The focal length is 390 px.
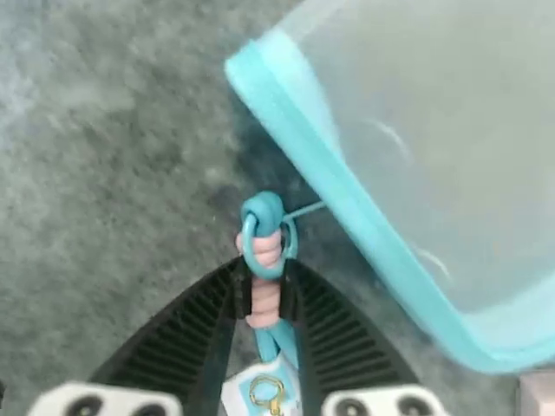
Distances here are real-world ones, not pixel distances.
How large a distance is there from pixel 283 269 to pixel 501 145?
74mm

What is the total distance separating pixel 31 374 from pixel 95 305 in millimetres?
41

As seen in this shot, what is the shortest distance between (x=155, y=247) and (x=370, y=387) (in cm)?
7.9

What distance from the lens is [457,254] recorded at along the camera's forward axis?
0.126 meters

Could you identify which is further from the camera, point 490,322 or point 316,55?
point 490,322

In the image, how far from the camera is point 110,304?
13.3 centimetres

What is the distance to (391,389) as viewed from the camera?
0.251 ft

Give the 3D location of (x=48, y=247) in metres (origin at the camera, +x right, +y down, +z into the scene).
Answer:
(-0.077, 0.013, 0.127)

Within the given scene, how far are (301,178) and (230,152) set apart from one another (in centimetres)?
2.3

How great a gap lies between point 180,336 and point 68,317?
6.5 centimetres

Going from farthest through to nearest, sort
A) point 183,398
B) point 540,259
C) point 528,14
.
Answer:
point 540,259 > point 528,14 > point 183,398

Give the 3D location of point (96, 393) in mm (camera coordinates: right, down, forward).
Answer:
(-35, 34, 72)

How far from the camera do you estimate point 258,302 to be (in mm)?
122

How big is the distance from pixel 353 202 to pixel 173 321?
5.4 cm

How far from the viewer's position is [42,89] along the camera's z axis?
112 mm

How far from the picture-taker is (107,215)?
12.3 cm

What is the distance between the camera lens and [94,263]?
0.422 feet

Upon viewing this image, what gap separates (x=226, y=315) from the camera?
0.351ft

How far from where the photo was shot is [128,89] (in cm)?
11.2

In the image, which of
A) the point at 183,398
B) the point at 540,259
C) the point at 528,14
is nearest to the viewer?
the point at 183,398

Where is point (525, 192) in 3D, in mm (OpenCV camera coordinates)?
(73, -5, 120)

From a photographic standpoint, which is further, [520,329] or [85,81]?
[520,329]
